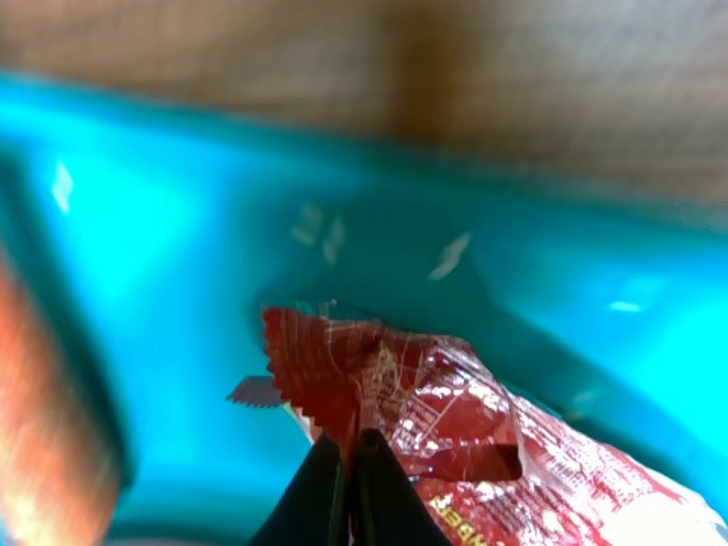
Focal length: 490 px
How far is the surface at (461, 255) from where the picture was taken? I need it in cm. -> approximately 10 centimetres
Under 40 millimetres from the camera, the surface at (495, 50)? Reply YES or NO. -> NO
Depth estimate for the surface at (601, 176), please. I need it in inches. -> approximately 4 inches
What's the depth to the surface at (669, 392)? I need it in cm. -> approximately 11 centimetres
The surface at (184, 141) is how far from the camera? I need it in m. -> approximately 0.10 metres
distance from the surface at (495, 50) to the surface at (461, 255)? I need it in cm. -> approximately 4 centimetres
